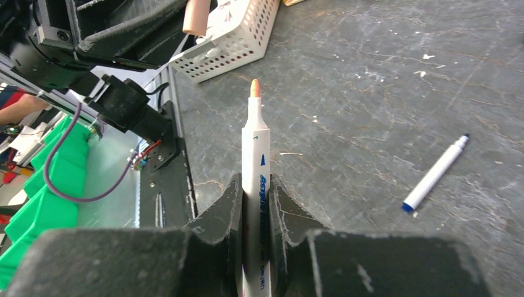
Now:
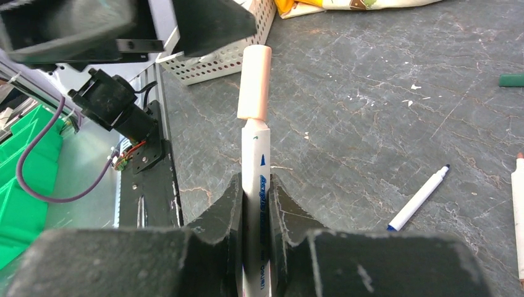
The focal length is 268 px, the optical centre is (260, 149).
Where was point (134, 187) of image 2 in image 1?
[152, 185]
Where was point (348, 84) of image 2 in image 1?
[356, 62]
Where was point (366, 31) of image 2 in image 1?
[373, 6]
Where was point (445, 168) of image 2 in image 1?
[464, 138]
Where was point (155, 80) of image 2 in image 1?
[167, 82]
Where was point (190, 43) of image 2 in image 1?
moved
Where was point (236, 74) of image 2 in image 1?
[244, 66]
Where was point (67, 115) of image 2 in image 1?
[91, 123]
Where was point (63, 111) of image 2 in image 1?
[85, 118]
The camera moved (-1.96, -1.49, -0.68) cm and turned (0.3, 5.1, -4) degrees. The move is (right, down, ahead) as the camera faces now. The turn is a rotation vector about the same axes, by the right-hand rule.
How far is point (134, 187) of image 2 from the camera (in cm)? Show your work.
Same point in image 1: (152, 185)
Lens distortion: small
Corrected for the turn = (152, 185) rotated by (-0.3, -5.1, 4) degrees = (121, 179)
Parallax in x = 121 − 134 = -13 px
Pixels from centre = 121 − 260 = -139 px
Depth = (focal length × move right − pixels from centre × move ahead) / parallax = (268 × (-1.96) − (-139) × (-0.68)) / (-13) = (-525.28 − 94.52) / (-13) = -619.8 / (-13) = 47.7 cm
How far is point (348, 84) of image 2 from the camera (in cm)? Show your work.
Same point in image 1: (356, 62)
Lens distortion: small
Corrected for the turn = (356, 62) rotated by (-0.3, -5.1, 4) degrees = (335, 72)
Parallax in x = 335 − 348 = -13 px
Pixels from centre = 335 − 260 = 75 px
Depth = (focal length × move right − pixels from centre × move ahead) / parallax = (268 × (-1.96) − 75 × (-0.68)) / (-13) = (-525.28 − (-51)) / (-13) = -474.28 / (-13) = 36.5 cm
